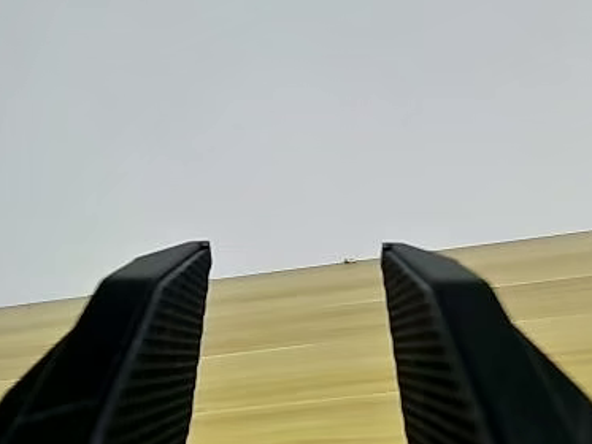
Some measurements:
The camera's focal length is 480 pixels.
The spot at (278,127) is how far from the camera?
Approx. 763 millimetres.
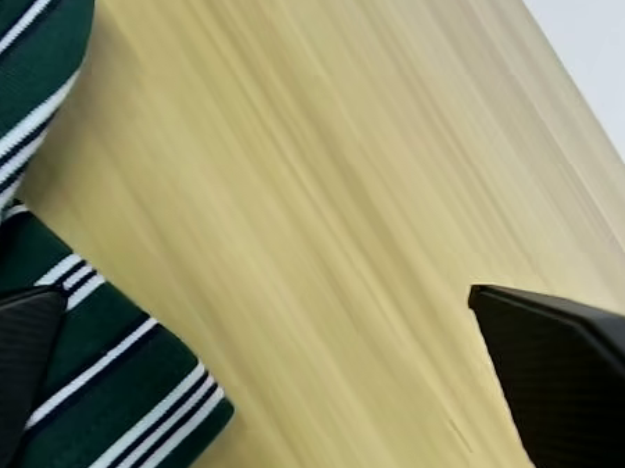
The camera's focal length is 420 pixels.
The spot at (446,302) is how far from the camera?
Approx. 193 millimetres.
